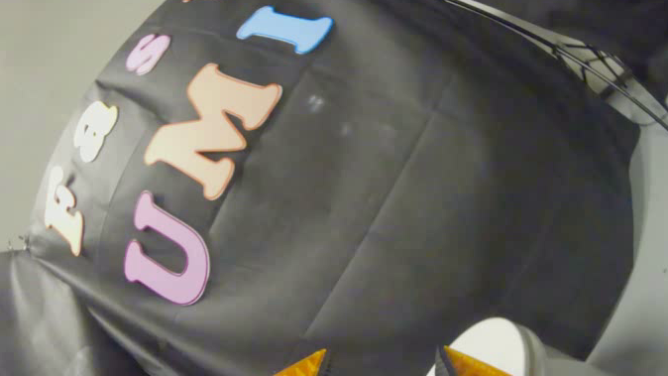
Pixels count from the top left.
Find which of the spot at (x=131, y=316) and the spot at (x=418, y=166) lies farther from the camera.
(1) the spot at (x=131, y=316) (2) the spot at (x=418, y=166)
1

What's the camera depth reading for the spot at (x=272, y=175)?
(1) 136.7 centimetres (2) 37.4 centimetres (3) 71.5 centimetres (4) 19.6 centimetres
3

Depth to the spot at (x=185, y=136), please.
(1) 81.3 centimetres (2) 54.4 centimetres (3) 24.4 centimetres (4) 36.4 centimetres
1

